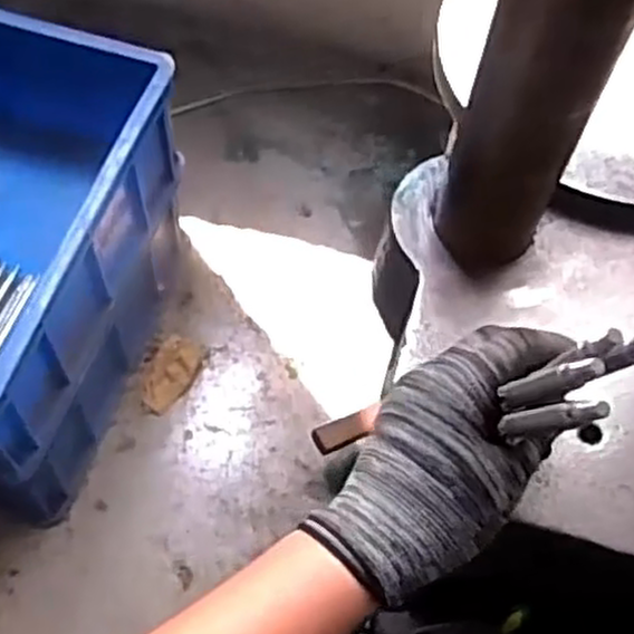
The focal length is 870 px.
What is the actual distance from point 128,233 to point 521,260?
0.439 metres

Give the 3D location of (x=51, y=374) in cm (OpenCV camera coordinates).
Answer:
(-23.6, 5.1, 77.1)

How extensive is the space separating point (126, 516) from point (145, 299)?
0.235 m

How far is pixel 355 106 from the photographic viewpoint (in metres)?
1.183

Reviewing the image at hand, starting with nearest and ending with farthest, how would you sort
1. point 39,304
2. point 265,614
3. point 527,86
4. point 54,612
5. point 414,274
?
point 265,614
point 527,86
point 414,274
point 39,304
point 54,612

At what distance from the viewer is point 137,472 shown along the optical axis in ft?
3.015

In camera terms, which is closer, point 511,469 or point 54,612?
point 511,469

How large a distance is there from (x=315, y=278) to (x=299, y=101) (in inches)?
10.52

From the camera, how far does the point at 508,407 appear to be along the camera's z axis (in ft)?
1.325

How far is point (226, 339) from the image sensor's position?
1007 mm

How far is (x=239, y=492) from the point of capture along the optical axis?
92.3 centimetres

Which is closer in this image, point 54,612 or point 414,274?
point 414,274

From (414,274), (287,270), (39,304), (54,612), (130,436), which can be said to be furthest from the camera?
(287,270)

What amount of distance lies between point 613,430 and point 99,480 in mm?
580

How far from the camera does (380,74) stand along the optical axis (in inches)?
46.41

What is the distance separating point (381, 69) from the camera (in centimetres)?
117.5

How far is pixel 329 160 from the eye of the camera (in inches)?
45.50

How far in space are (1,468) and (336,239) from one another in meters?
0.519

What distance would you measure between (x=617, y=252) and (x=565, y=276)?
0.039m

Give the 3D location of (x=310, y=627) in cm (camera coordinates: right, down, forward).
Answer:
(-0.3, 14.0, 38.7)

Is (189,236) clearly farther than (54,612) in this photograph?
Yes

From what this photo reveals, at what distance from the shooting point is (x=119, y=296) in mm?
872

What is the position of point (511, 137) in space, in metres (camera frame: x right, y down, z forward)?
(0.102, -0.093, 0.462)
